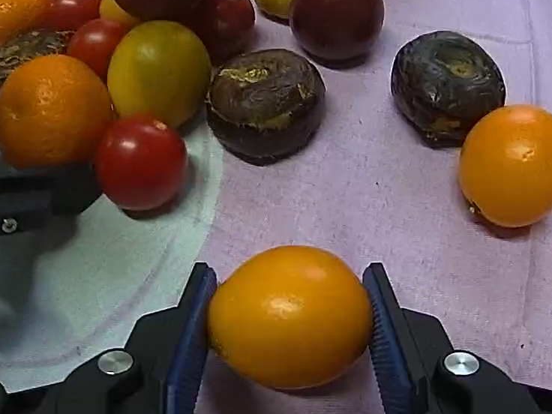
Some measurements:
Q: Determine the physical width of the orange tomato at <289, 316>. Tell me briefly.
A: 3.5 centimetres
Q: How far from the camera would you say the orange tomato at <289, 316> is? Tell me briefly.
A: Close to 9.3 centimetres.
